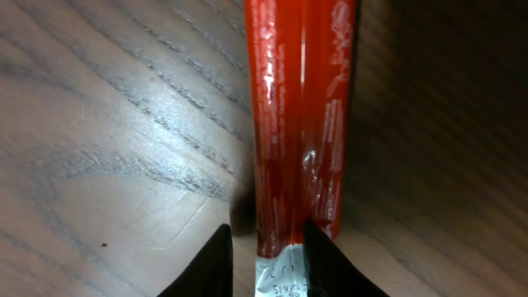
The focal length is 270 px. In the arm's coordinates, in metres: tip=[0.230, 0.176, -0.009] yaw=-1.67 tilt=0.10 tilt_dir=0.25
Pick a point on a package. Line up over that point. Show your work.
Package: at (299, 29)
Where the gripper would land: (261, 245)
Offset right in the image ≈ 0.011 m
Offset up in the image ≈ 0.070 m
Image right, in the arm's axes = (cos(yaw), sin(yaw)) = (cos(-1.67), sin(-1.67)) = (-0.099, -0.995)
Image up, in the arm's axes = (-sin(yaw), cos(yaw)) = (0.995, -0.099)
Move = offset right × image right + offset up × image up = 0.011 × (-0.099, -0.995) + 0.070 × (0.995, -0.099) = (0.069, -0.018) m
Target = tip + move = (0.230, 0.176) + (0.069, -0.018) = (0.299, 0.158) m
Length of the move = √(0.069² + (-0.018)²) = 0.071 m
Lined up already (within 0.02 m)? 0.071 ≥ 0.02, so no
